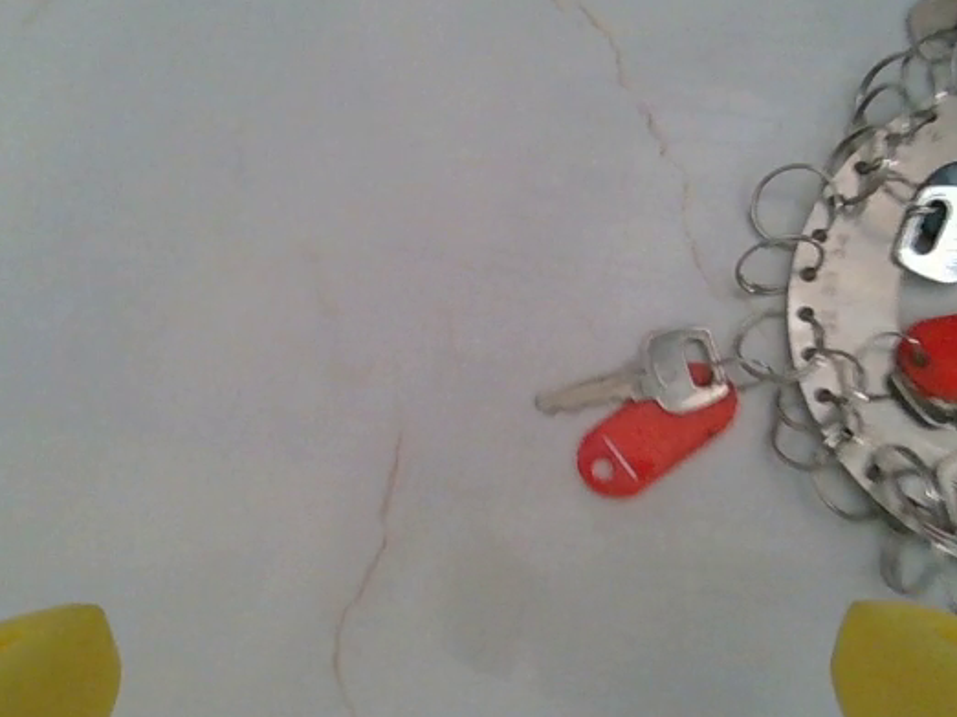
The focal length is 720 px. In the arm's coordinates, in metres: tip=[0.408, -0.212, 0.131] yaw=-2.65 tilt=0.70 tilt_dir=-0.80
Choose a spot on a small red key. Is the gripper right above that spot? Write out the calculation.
Small red key: at (638, 442)
Spot straight below the gripper: (564, 582)
Offset right in the picture ≈ 0.022 m
Offset up in the picture ≈ 0.037 m
Picture right, in the arm's axes = (cos(yaw), sin(yaw)) = (cos(-2.65), sin(-2.65)) = (-0.882, -0.472)
Picture up, in the arm's axes = (-sin(yaw), cos(yaw)) = (0.472, -0.882)
Move = offset right * picture right + offset up * picture up = 0.022 * (-0.882, -0.472) + 0.037 * (0.472, -0.882) = (-0.002, -0.043) m
Goal = tip + move = (0.408, -0.212) + (-0.002, -0.043) = (0.406, -0.255) m
Distance to move = sqrt((-0.002)^2 + (-0.043)^2) = 0.043 m
Lined up (within 0.02 m)? 0.043 >= 0.02, so no
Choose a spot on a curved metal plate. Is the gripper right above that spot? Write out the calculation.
Curved metal plate: at (855, 296)
Spot straight below the gripper: (564, 582)
Offset right in the picture ≈ 0.082 m
Offset up in the picture ≈ 0.075 m
Picture right, in the arm's axes = (cos(yaw), sin(yaw)) = (cos(-2.65), sin(-2.65)) = (-0.882, -0.472)
Picture up, in the arm's axes = (-sin(yaw), cos(yaw)) = (0.472, -0.882)
Move = offset right * picture right + offset up * picture up = 0.082 * (-0.882, -0.472) + 0.075 * (0.472, -0.882) = (-0.037, -0.105) m
Goal = tip + move = (0.408, -0.212) + (-0.037, -0.105) = (0.371, -0.317) m
Distance to move = sqrt((-0.037)^2 + (-0.105)^2) = 0.111 m
Lined up (within 0.02 m)? 0.111 >= 0.02, so no
